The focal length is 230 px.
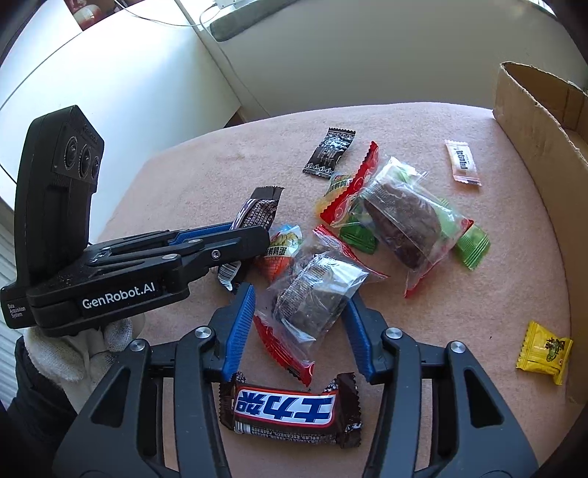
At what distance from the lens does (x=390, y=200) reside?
10.1 centimetres

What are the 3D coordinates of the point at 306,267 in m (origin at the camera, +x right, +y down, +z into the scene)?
(0.005, 0.017, 0.107)

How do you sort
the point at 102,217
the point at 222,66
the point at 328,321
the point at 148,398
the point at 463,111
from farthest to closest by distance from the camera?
the point at 222,66 > the point at 102,217 > the point at 463,111 > the point at 328,321 > the point at 148,398

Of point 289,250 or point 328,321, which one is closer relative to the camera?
point 328,321

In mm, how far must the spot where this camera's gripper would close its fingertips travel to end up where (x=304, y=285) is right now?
32

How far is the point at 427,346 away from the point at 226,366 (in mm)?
74

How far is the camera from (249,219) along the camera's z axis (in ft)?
0.47

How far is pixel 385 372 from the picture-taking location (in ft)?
0.20

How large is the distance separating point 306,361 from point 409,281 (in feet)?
0.21

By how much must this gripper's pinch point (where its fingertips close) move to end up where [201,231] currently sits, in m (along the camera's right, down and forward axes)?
(-0.067, -0.037, 0.021)

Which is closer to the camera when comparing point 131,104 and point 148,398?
point 148,398

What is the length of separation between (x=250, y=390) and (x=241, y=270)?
7.4 centimetres

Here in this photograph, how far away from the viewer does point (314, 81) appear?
1.746ft

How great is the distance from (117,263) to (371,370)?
0.11 m

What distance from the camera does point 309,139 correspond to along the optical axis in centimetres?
20.9

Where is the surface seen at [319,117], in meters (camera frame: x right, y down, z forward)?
(0.027, -0.124, 0.224)

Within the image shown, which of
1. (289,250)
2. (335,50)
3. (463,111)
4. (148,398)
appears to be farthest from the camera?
(335,50)

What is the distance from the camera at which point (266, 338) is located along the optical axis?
104mm

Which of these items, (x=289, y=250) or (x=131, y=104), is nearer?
(x=289, y=250)

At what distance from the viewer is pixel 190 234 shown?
146mm

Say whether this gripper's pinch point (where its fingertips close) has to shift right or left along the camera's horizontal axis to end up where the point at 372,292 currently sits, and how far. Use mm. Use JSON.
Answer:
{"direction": "right", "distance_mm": 41}

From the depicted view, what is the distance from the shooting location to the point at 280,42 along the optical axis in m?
0.44

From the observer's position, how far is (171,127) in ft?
1.49

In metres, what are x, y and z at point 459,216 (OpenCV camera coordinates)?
(0.081, -0.008, 0.091)

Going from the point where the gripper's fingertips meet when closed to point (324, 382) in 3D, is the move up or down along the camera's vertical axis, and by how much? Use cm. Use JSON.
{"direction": "down", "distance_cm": 4.4}

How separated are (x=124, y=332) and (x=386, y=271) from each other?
16.1 cm

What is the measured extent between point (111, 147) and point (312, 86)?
53.5 cm
